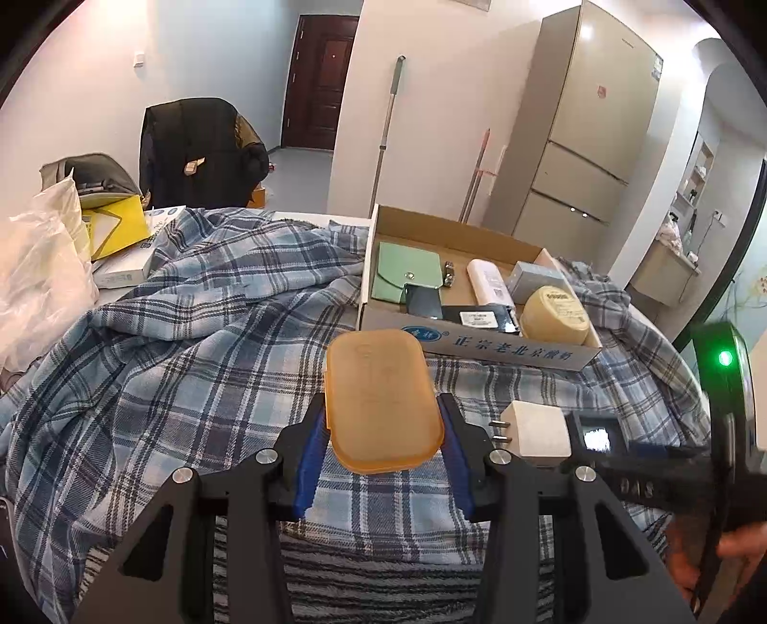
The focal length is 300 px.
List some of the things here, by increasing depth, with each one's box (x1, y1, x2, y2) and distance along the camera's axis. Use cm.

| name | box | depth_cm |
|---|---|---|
| white power adapter | [499, 400, 571, 467] | 17.5 |
| round yellow container | [520, 286, 590, 345] | 23.9 |
| small gray box | [506, 262, 567, 305] | 29.1 |
| green wallet | [372, 241, 443, 304] | 30.6 |
| white plastic bottle | [467, 259, 515, 311] | 30.9 |
| cardboard box | [356, 205, 602, 371] | 36.1 |

